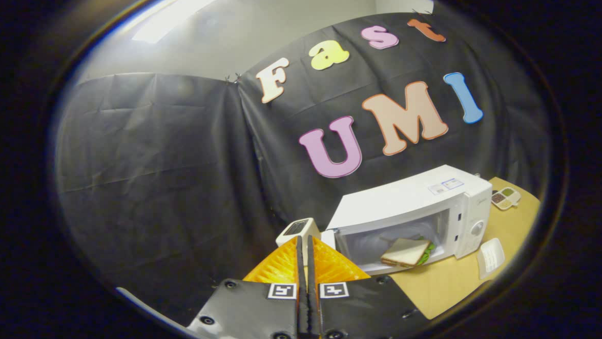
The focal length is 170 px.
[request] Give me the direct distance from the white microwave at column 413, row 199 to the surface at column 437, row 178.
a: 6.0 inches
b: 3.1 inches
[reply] a
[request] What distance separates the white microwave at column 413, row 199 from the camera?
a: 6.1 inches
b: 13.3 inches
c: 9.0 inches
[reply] b
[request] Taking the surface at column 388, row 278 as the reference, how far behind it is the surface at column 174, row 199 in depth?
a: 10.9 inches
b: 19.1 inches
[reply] b
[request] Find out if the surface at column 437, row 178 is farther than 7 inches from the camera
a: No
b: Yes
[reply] b
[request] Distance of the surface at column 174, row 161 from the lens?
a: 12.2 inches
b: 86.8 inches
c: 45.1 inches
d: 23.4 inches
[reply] d
